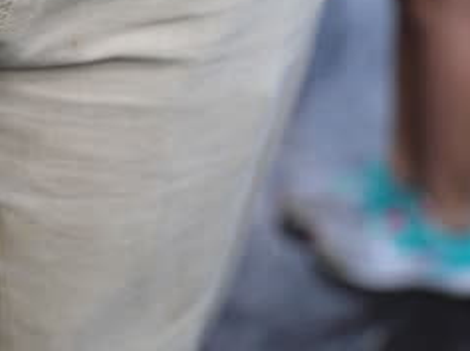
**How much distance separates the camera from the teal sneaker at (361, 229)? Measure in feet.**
5.6

